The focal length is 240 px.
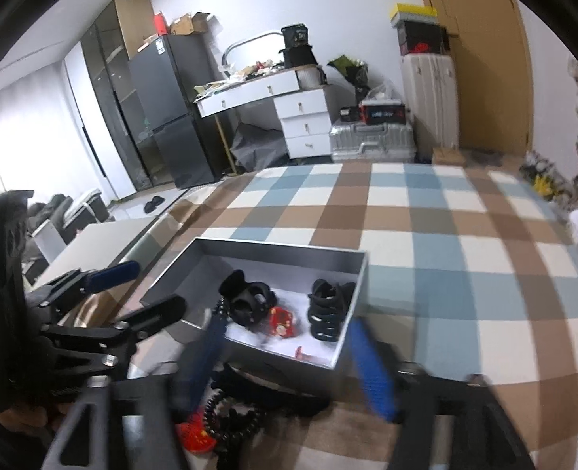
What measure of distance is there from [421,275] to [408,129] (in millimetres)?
1156

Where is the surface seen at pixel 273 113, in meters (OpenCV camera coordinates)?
(-0.132, -1.063, 1.932)

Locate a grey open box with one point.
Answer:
(357,274)

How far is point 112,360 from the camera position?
82mm

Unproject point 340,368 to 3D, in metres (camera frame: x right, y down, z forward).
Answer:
(0.030, 0.076, 0.123)

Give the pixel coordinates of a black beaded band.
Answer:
(223, 417)

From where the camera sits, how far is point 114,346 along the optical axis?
9.0 cm

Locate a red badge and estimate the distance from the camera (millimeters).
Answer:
(195, 434), 130 millimeters

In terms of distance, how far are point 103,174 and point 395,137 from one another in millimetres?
3216

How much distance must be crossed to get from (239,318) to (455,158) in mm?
1340

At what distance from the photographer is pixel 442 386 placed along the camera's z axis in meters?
0.06

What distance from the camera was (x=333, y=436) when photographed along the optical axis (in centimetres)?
12.2

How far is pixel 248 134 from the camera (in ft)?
6.29

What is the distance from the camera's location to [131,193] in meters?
2.52

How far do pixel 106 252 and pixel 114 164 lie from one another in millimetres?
2777

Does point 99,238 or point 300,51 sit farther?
point 300,51

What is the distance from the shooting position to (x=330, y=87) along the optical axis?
1.46 meters

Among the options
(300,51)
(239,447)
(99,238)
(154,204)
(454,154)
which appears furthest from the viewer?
(154,204)

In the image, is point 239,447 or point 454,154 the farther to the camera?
point 454,154

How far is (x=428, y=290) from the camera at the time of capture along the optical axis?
0.663ft
